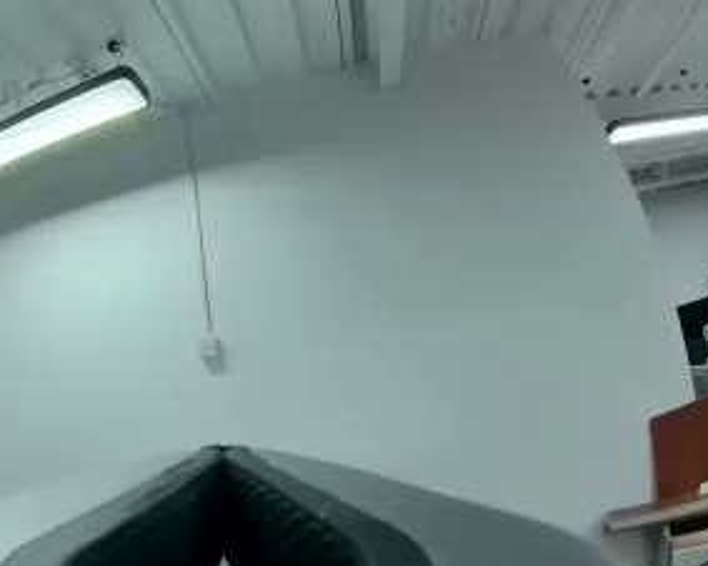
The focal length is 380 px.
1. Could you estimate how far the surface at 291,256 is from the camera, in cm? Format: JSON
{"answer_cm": 156.4}
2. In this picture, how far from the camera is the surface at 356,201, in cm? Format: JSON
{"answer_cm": 161.3}
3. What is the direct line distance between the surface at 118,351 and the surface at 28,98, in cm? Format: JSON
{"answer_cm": 137.1}
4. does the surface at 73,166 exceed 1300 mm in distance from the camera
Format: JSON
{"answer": true}
